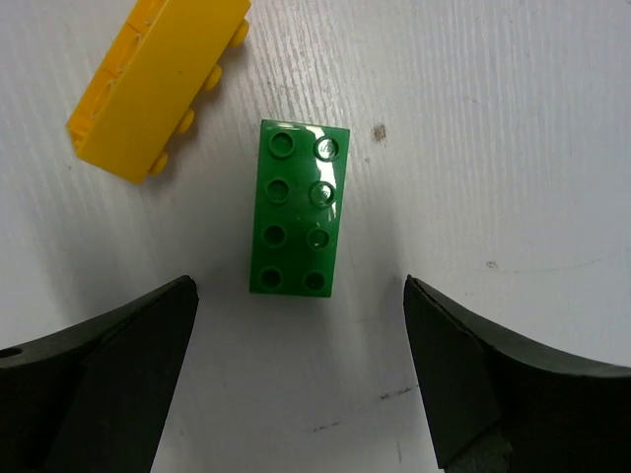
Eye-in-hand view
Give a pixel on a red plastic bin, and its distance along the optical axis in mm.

I don't see any red plastic bin in this image.

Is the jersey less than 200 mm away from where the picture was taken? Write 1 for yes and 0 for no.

This photo doesn't show any jersey.

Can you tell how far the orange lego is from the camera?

107 mm.

